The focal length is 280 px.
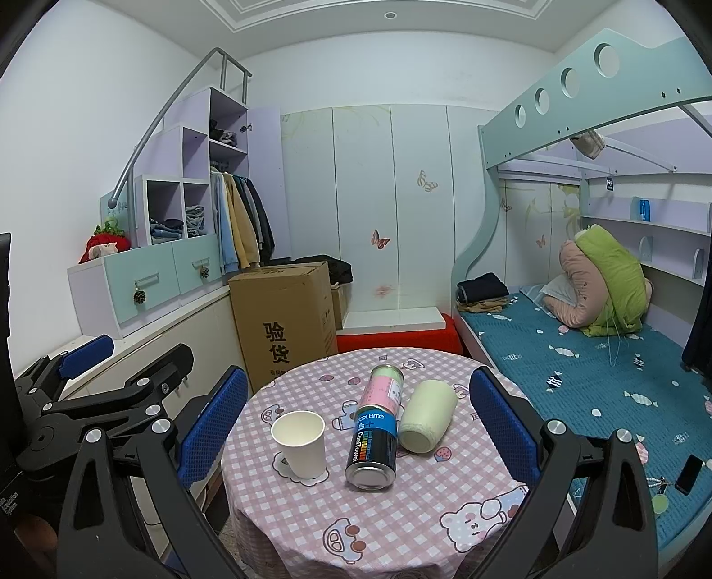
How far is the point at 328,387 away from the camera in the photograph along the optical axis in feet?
1.867

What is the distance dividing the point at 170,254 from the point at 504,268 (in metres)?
2.033

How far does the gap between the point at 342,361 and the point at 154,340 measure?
0.665 metres

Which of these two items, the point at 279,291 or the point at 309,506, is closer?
the point at 309,506

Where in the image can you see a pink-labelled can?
[383,391]

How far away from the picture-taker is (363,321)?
177.3 centimetres

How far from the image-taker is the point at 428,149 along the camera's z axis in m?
1.662

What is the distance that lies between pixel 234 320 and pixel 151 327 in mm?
521

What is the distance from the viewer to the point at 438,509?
25.4cm

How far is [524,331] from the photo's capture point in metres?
1.289

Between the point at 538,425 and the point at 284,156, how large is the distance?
79.30 inches

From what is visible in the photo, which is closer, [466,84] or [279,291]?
[279,291]

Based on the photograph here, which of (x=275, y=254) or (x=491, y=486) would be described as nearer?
(x=491, y=486)

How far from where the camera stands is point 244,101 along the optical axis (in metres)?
1.562

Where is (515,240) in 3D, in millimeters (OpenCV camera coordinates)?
(1152, -357, 1747)

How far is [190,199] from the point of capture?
126.8 cm

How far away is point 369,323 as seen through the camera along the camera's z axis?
1.723 meters

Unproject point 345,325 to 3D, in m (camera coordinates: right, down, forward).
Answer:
(-0.065, 0.228, 1.745)
